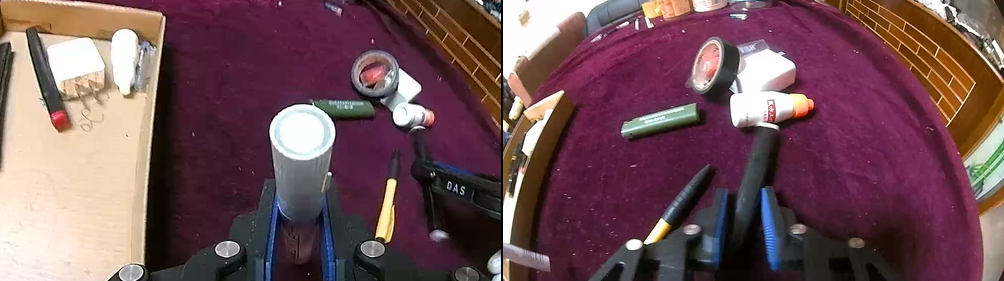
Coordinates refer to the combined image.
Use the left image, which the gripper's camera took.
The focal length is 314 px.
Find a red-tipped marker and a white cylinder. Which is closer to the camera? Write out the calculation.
Red-tipped marker: at (44, 79), depth: about 19.2 cm
White cylinder: at (302, 158), depth: about 7.2 cm
Comparison: 7.2 < 19.2
Closer to the camera: white cylinder
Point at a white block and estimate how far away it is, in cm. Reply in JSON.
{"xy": [77, 66], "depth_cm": 20.7}
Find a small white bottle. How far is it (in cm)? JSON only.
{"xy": [125, 62], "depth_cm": 24.1}
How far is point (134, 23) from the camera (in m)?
0.273
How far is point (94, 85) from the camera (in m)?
0.220
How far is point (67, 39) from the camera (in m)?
0.253
